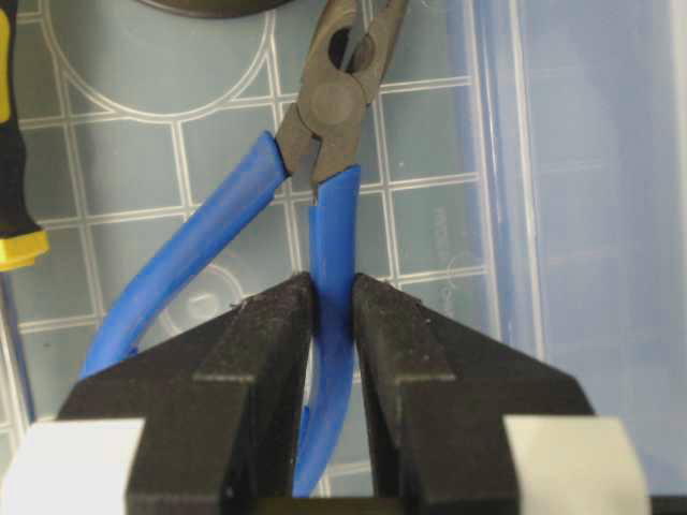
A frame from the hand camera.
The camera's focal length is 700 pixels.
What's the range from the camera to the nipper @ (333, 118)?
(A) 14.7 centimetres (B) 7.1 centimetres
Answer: A
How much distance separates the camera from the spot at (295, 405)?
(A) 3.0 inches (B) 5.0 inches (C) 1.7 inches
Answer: B
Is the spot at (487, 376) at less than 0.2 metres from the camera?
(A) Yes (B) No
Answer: A
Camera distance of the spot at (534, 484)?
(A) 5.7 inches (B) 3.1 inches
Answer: B
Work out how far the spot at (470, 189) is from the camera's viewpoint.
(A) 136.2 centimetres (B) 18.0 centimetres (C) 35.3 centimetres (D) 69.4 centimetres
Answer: B
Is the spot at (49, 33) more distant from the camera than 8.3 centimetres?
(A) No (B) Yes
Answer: B
